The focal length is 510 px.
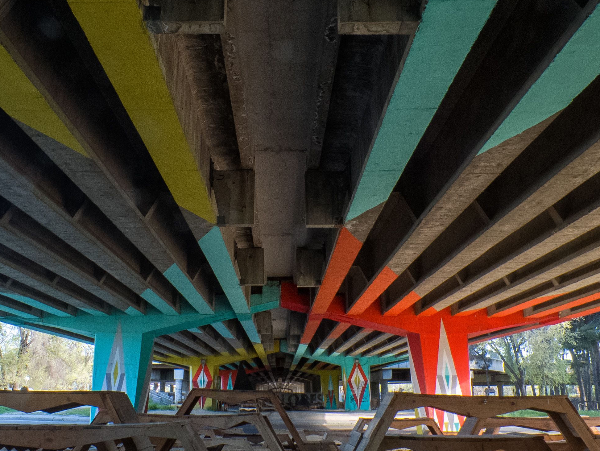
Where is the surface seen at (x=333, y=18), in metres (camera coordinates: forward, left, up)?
(5.02, -0.34, 2.07)

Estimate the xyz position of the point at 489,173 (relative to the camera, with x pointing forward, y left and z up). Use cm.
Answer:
(716, -259, 73)

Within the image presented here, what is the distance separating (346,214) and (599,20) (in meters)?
5.10

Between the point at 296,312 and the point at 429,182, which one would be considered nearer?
the point at 429,182

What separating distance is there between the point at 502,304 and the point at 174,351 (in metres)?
28.8

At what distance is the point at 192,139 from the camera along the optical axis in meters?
6.43

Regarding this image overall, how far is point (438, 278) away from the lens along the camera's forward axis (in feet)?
46.5

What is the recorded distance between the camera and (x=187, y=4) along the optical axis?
3915mm

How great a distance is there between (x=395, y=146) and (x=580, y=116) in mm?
2303

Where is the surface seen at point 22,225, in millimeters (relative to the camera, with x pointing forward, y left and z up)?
(10292, 5712, -6)

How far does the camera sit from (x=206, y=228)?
9679 mm

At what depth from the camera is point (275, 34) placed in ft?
17.6

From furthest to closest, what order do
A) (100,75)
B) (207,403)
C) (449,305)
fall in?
(207,403)
(449,305)
(100,75)

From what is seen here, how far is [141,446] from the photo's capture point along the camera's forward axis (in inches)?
281

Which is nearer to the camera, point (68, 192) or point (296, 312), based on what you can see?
point (68, 192)

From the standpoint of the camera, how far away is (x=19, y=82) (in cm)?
478

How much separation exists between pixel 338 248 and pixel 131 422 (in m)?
5.33

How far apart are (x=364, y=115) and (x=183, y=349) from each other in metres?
35.6

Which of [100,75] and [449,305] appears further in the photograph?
[449,305]

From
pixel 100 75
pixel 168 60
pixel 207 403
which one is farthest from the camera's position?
pixel 207 403

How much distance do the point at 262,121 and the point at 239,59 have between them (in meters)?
1.73

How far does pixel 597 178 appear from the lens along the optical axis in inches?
334

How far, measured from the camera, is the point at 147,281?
48.8ft
